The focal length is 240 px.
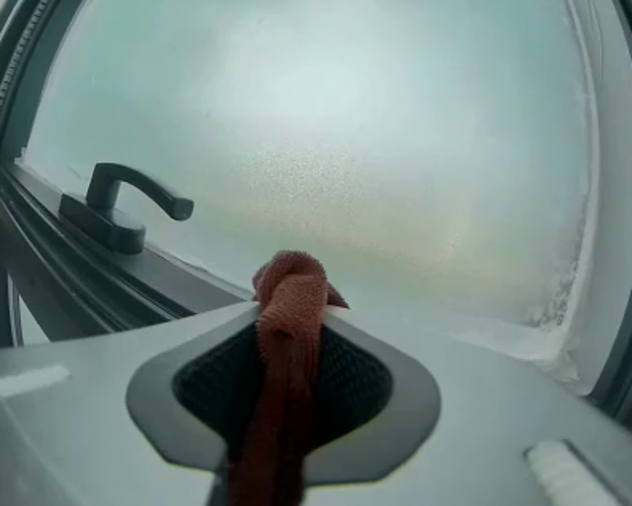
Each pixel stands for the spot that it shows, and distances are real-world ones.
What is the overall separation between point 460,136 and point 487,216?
53mm

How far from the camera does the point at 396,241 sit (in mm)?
149

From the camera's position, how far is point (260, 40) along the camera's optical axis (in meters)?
0.138

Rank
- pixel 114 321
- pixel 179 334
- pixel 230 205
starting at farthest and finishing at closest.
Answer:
1. pixel 230 205
2. pixel 114 321
3. pixel 179 334

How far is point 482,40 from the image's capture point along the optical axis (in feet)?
0.367

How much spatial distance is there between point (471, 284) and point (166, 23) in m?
0.365

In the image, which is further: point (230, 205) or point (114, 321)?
point (230, 205)

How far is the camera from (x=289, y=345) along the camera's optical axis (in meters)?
0.094

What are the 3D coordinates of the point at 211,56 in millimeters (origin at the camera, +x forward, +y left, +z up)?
(147, 89, 164)

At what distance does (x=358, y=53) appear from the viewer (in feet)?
0.425

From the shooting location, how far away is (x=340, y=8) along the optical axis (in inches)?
4.85

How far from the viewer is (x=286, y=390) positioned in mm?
96

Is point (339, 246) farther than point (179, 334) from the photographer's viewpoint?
Yes

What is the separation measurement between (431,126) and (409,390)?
14.3 cm

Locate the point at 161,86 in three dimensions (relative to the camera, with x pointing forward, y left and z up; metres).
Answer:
(0.159, 0.145, 0.147)

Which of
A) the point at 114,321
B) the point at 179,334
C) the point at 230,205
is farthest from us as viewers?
the point at 230,205

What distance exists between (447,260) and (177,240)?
19.5cm

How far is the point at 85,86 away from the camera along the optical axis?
18.1cm

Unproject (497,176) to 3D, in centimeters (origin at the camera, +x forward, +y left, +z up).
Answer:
(13.1, -11.8, 4.2)

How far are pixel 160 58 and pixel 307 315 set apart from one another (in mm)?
265

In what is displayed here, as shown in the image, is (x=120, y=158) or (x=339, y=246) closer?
(x=339, y=246)

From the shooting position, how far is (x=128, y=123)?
0.172 meters

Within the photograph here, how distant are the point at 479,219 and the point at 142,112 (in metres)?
0.293
